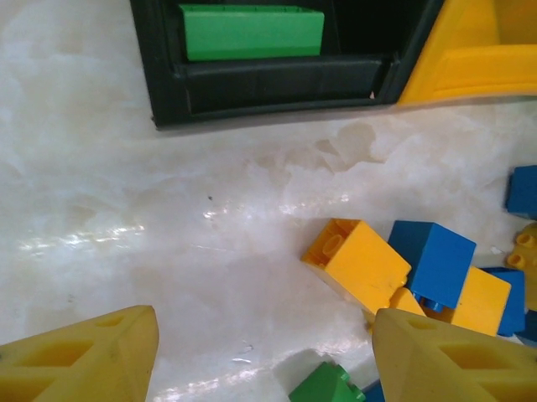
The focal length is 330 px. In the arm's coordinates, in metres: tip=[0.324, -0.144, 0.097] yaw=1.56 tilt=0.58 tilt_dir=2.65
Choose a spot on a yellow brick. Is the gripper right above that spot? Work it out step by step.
Yellow brick: at (349, 255)
Going straight down, the gripper lands at: (218, 276)
Error right in the picture ≈ 0.058 m
Error up in the picture ≈ 0.014 m
Picture right, in the arm's axes = (cos(yaw), sin(yaw)) = (cos(1.56), sin(1.56)) = (0.011, 1.000)
Picture up, in the arm's axes = (-sin(yaw), cos(yaw)) = (-1.000, 0.011)
Move = error right * picture right + error up * picture up = 0.058 * (0.011, 1.000) + 0.014 * (-1.000, 0.011) = (-0.013, 0.058) m
Goal = tip + move = (0.324, -0.144) + (-0.013, 0.058) = (0.311, -0.086) m
Distance to move = sqrt((-0.013)^2 + 0.058^2) = 0.059 m
Lined up (within 0.02 m)? 0.059 >= 0.02, so no
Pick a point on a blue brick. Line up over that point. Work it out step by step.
Blue brick: at (439, 255)
Going straight down, the gripper lands at: (218, 276)
Error right in the picture ≈ 0.111 m
Error up in the picture ≈ 0.012 m
Picture right, in the arm's axes = (cos(yaw), sin(yaw)) = (cos(1.56), sin(1.56)) = (0.011, 1.000)
Picture up, in the arm's axes = (-sin(yaw), cos(yaw)) = (-1.000, 0.011)
Move = error right * picture right + error up * picture up = 0.111 * (0.011, 1.000) + 0.012 * (-1.000, 0.011) = (-0.011, 0.111) m
Goal = tip + move = (0.324, -0.144) + (-0.011, 0.111) = (0.313, -0.033) m
Distance to move = sqrt((-0.011)^2 + 0.111^2) = 0.112 m
Lined up before moving (within 0.02 m)? 0.112 >= 0.02, so no
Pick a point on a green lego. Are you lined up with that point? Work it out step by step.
Green lego: at (327, 384)
Going straight down, the gripper lands at: (218, 276)
Error right in the picture ≈ 0.058 m
Error up in the picture ≈ -0.057 m
Picture right, in the arm's axes = (cos(yaw), sin(yaw)) = (cos(1.56), sin(1.56)) = (0.011, 1.000)
Picture up, in the arm's axes = (-sin(yaw), cos(yaw)) = (-1.000, 0.011)
Move = error right * picture right + error up * picture up = 0.058 * (0.011, 1.000) + (-0.057) * (-1.000, 0.011) = (0.058, 0.057) m
Goal = tip + move = (0.324, -0.144) + (0.058, 0.057) = (0.382, -0.087) m
Distance to move = sqrt(0.058^2 + 0.057^2) = 0.081 m
Lined up (within 0.02 m)? 0.081 >= 0.02, so no
